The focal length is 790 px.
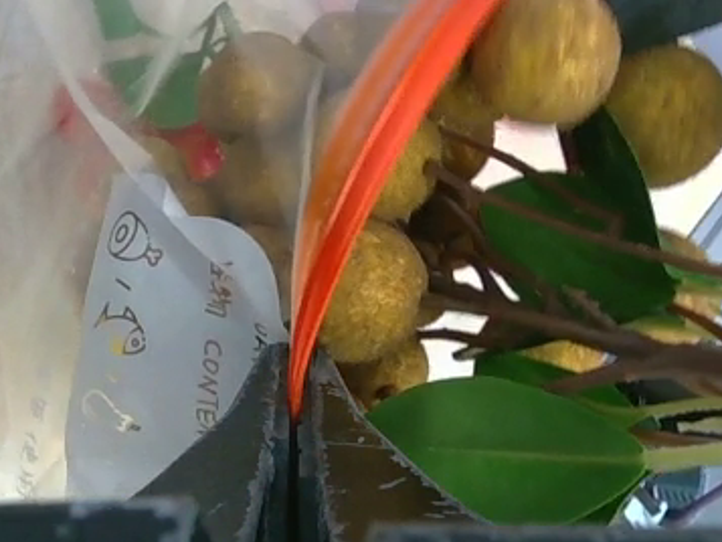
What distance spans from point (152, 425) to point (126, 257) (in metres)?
0.03

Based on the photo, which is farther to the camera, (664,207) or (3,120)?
(664,207)

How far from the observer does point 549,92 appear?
126mm

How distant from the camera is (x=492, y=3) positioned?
131 mm

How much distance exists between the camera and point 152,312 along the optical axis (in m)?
0.15

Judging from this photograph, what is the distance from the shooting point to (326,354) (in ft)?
0.47

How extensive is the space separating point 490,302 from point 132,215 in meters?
0.08

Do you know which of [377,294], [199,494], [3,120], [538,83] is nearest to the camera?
[199,494]

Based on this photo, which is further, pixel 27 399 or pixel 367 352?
pixel 27 399

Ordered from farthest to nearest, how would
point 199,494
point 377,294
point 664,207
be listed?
point 664,207, point 377,294, point 199,494

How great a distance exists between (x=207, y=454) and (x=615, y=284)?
0.10m

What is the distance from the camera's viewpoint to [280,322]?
0.14 metres

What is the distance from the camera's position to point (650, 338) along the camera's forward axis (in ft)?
0.50

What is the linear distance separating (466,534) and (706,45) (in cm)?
76.7

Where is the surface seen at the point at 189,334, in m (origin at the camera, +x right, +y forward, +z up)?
(-0.033, 0.151, -0.012)

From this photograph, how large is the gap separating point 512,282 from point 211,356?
65 millimetres

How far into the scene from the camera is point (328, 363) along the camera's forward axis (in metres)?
0.14

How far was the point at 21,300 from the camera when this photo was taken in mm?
268

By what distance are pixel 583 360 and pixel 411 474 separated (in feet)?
0.27

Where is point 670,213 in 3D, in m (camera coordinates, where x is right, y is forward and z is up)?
(0.231, 0.612, 0.043)

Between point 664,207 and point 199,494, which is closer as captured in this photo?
point 199,494

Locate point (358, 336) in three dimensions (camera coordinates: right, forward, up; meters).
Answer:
(-0.001, 0.153, -0.013)

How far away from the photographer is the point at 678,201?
624 millimetres
